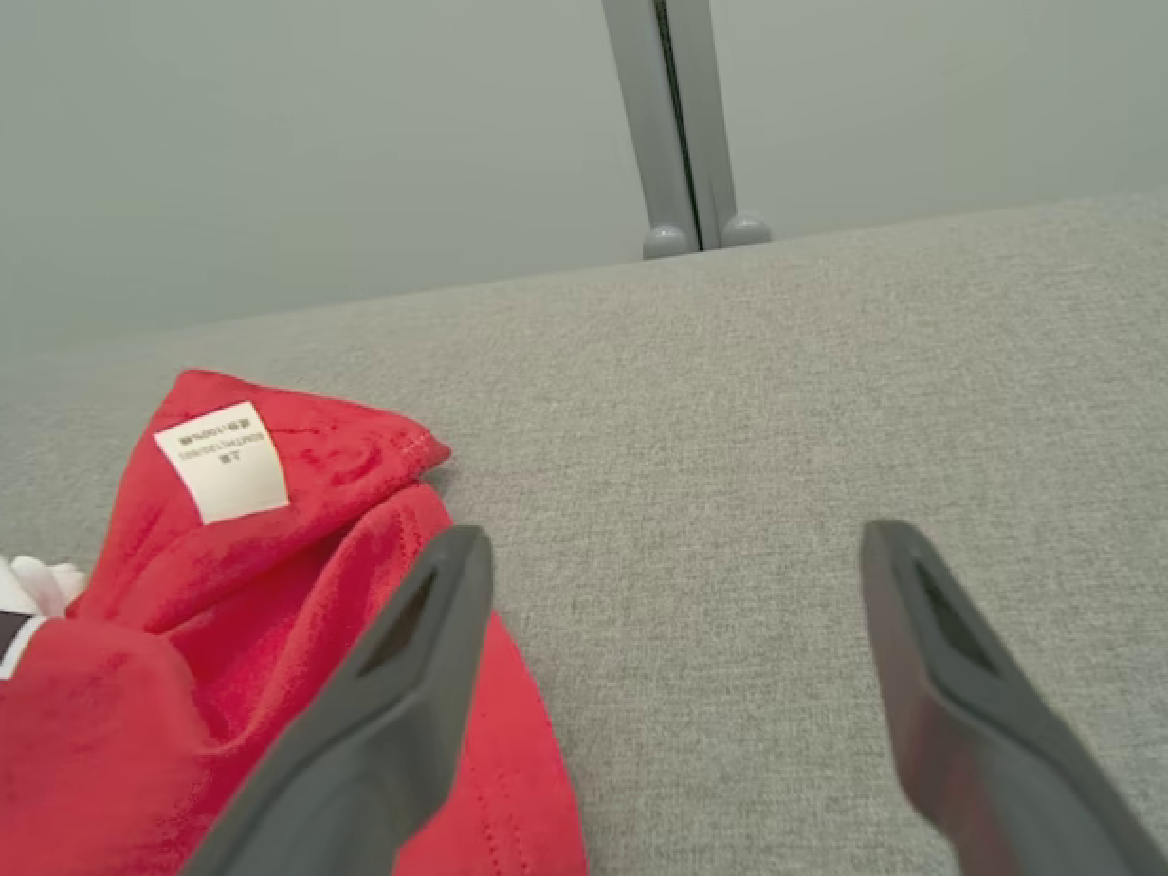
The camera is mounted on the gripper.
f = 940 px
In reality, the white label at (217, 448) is 1.0 inches wide.
